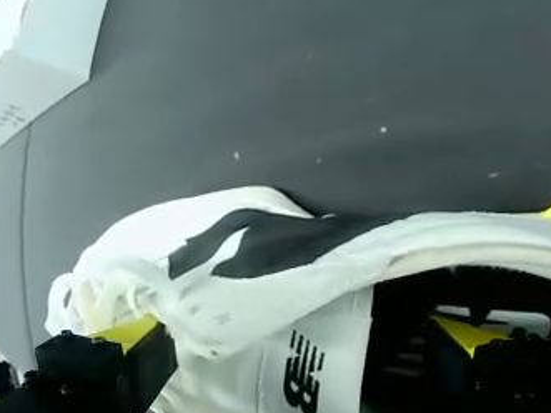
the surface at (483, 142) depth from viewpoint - 13.8 cm.
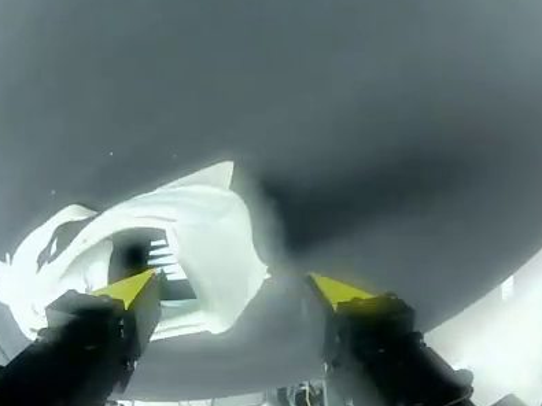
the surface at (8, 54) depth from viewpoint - 19.8 cm.
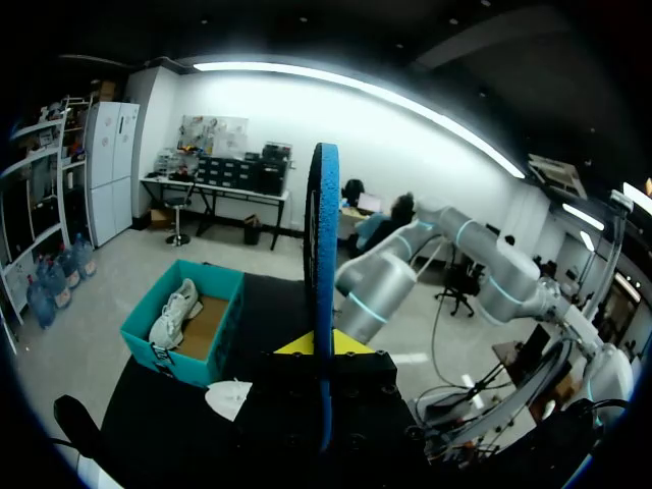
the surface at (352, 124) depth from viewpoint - 266.8 cm.
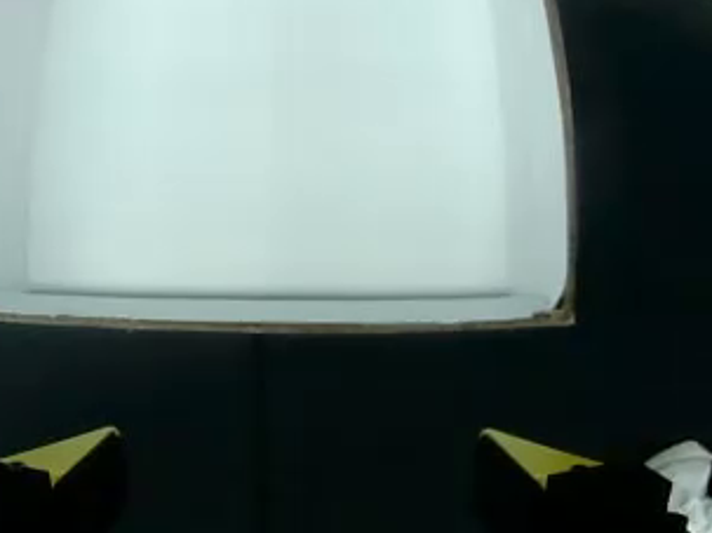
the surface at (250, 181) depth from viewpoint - 34.2 cm.
